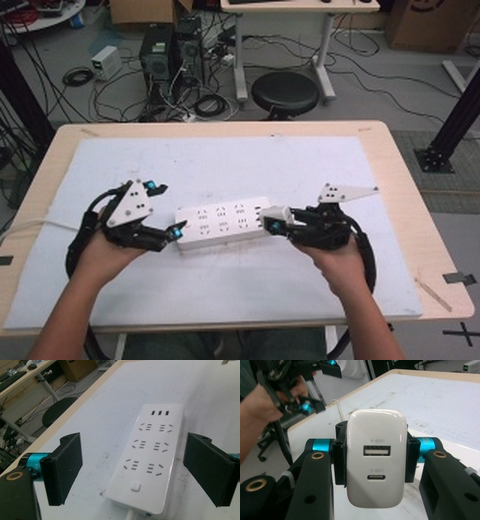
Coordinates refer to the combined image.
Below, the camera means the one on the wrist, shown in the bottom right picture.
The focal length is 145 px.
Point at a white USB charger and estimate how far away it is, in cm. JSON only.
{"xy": [377, 460], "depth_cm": 7.6}
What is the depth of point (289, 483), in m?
0.067
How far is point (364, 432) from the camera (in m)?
0.074
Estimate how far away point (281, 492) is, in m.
0.061
